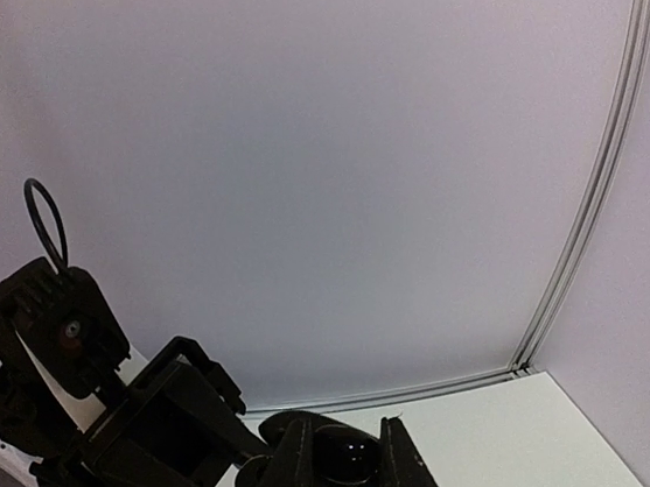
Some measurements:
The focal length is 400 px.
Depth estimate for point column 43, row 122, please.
Approx. 35.6 centimeters

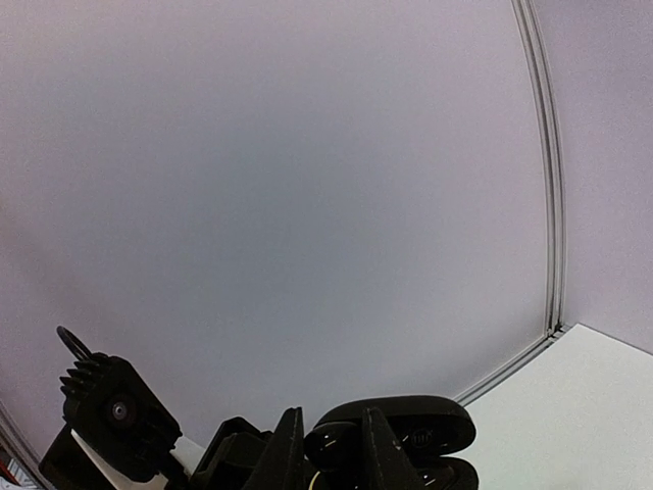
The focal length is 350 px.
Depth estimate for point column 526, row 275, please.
Approx. 61.3 centimeters

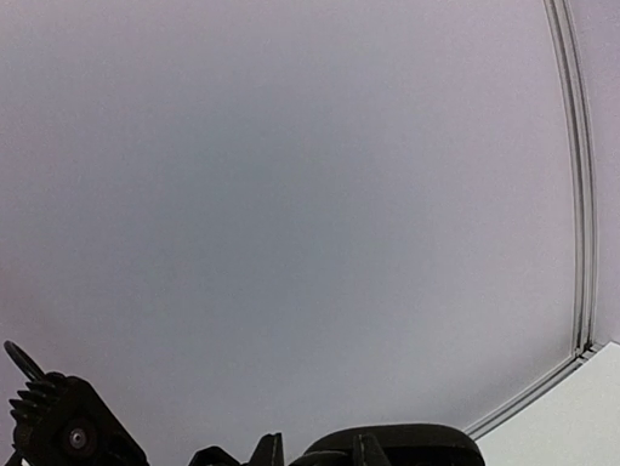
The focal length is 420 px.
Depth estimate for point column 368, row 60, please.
Approx. 44.0 centimeters

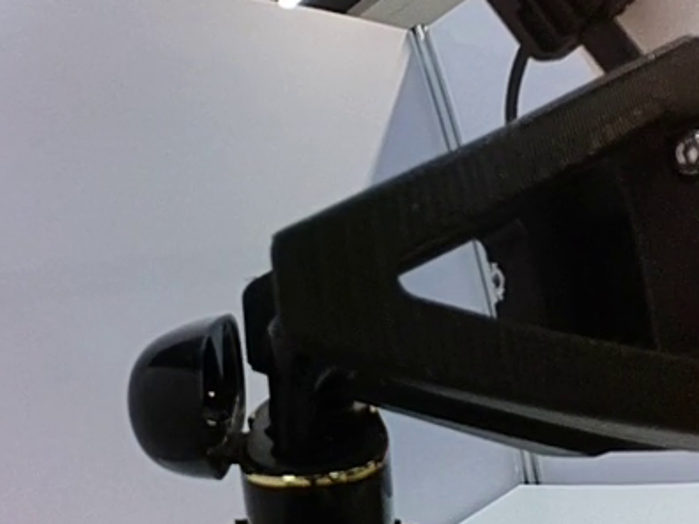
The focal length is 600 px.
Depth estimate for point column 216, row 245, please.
Approx. 80.3 centimeters

